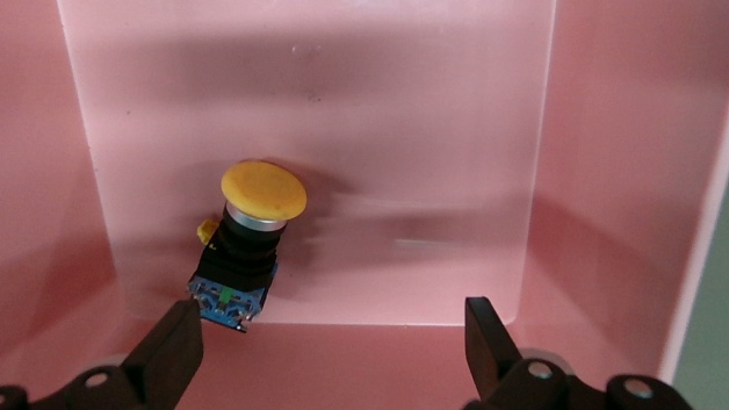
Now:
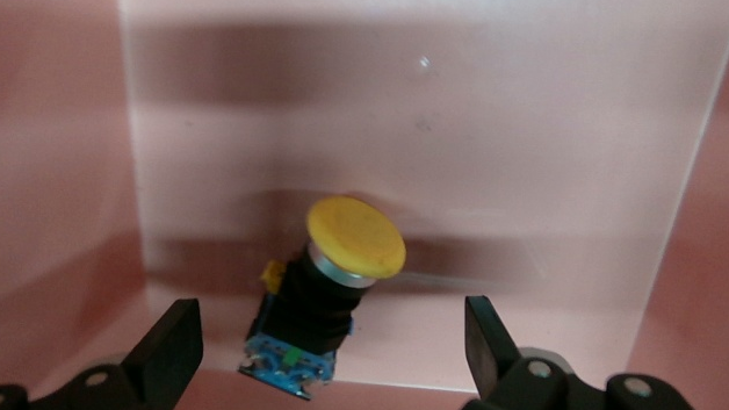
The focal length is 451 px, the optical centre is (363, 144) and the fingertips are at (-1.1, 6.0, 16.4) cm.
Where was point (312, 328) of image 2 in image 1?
[237, 269]
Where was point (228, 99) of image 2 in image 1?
[157, 97]
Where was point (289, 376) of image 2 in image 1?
[226, 313]
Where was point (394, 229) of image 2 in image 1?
[296, 181]
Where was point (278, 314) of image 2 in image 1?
[208, 260]
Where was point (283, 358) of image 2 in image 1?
[219, 297]
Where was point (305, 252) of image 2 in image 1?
[225, 208]
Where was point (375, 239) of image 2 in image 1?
[279, 191]
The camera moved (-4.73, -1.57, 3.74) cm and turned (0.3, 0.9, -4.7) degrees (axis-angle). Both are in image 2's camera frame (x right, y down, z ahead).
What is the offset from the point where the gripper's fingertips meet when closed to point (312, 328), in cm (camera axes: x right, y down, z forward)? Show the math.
Match in image 1: (237, 269)
Lens distortion: small
Corrected for the turn = (237, 269) rotated by (-0.3, -0.9, 4.7) degrees = (219, 261)
Disparity in x = 219 - 312 = -93 px
Pixels from centre = 219 - 363 = -144 px
Depth = (focal length * move right - pixels from centre * move ahead) / disparity = (451 * (-4.73) - (-144) * 3.74) / (-93) = (-2133.23 - (-538.56)) / (-93) = -1594.67 / (-93) = 17.1 cm
Right of the camera = (x - centre x) * depth / focal length = (312 - 363) * 17.1 / 451 = -1.9 cm
Down from the camera = (y - centre y) * depth / focal length = (328 - 144) * 17.1 / 451 = 7.0 cm
From the fingertips = (right, down, depth) - fingertips = (-1.9, 7.0, 17.1) - (-1.1, 6.0, 16.4) = (-0.8, 1.0, 0.7) cm
Between the fingers? maybe
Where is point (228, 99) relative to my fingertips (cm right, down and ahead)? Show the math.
Match in image 1: (157, 97)
Lens distortion: small
Corrected for the turn = (157, 97) rotated by (-0.3, -0.9, 4.7) degrees = (153, 82)
Disparity in x = 153 - 228 = -75 px
Pixels from centre = 153 - 363 = -210 px
Depth = (focal length * move right - pixels from centre * move ahead) / disparity = (451 * (-4.73) - (-210) * 3.74) / (-75) = (-2133.23 - (-785.4)) / (-75) = -1347.83 / (-75) = 18.0 cm
Right of the camera = (x - centre x) * depth / focal length = (228 - 363) * 18.0 / 451 = -5.4 cm
Down from the camera = (y - centre y) * depth / focal length = (99 - 144) * 18.0 / 451 = -1.8 cm
From the fingertips = (right, down, depth) - fingertips = (-5.4, -1.8, 18.0) - (-1.1, 6.0, 16.4) = (-4.3, -7.8, 1.6) cm
Between the fingers? no
